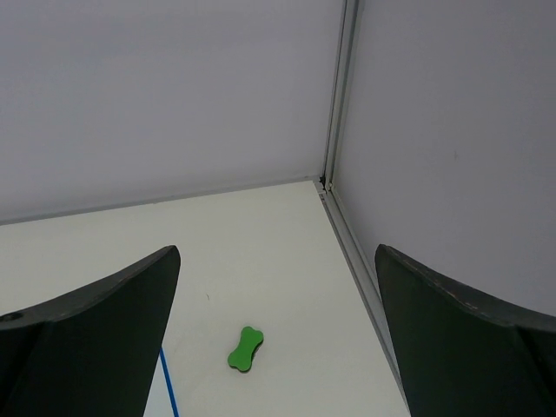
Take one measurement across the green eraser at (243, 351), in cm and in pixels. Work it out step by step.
Actual size ~ 6.9 cm
Endpoints: (236, 368), (254, 329)
Size in the image = sqrt((254 - 236)**2 + (368 - 329)**2) = 43 px
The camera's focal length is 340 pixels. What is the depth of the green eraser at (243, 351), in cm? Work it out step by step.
Depth = focal length * actual size / size in the image = 340 * 6.9 / 43 = 54.6 cm
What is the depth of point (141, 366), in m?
0.110
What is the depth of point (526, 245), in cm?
35.9
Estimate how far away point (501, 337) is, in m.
0.064
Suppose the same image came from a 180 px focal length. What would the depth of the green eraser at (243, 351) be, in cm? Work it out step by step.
Depth = focal length * actual size / size in the image = 180 * 6.9 / 43 = 28.9 cm
